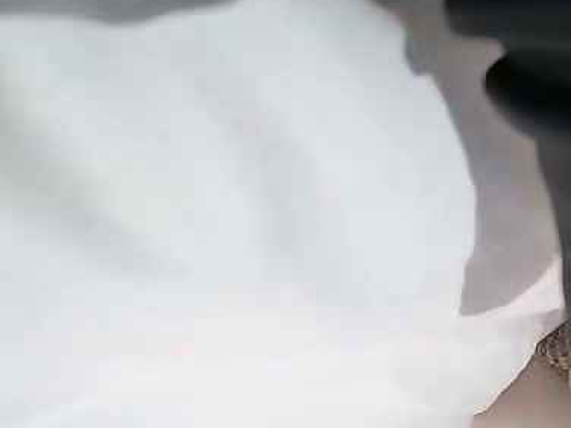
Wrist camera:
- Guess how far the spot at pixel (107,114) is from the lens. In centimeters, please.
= 9.4
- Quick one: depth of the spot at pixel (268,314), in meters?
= 0.126
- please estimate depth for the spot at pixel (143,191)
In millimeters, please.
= 101
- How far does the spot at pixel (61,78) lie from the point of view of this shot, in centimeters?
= 9.0
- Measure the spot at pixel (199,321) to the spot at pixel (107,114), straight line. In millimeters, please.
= 54
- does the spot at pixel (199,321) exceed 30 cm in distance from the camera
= no
